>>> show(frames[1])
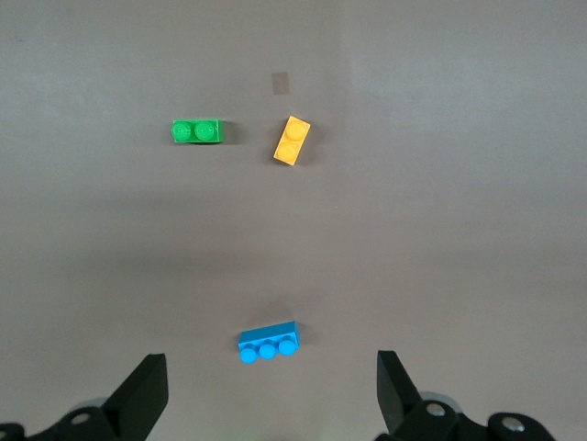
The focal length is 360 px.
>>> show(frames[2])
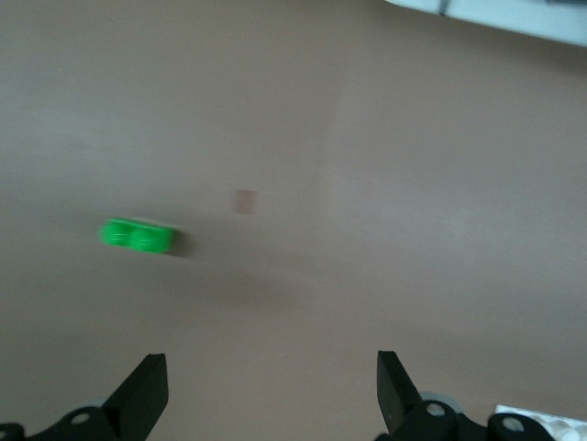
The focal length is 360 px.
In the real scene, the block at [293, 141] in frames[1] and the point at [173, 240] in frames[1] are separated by 25.2 cm, point to point.
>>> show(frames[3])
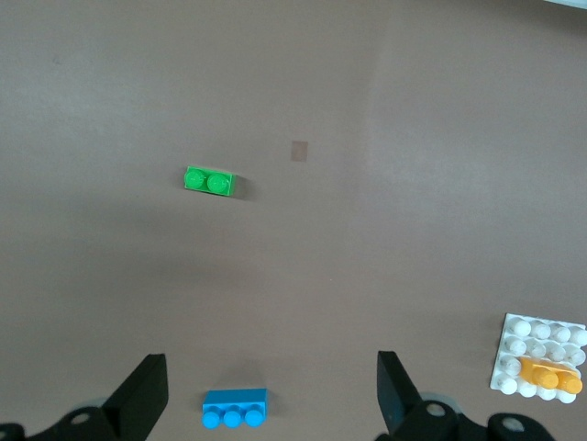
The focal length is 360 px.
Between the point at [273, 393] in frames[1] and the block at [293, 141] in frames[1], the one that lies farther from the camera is the point at [273, 393] in frames[1].
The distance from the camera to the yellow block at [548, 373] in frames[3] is 53.0 cm.
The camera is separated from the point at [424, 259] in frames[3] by 55.0 cm.
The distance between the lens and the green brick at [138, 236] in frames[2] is 40.9 cm.
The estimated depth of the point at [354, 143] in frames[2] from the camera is 44.4 cm.
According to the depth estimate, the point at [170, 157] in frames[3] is 53.0 cm from the camera.
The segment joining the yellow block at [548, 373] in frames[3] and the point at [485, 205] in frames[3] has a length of 26.9 cm.
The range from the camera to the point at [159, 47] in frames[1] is 50.5 cm.
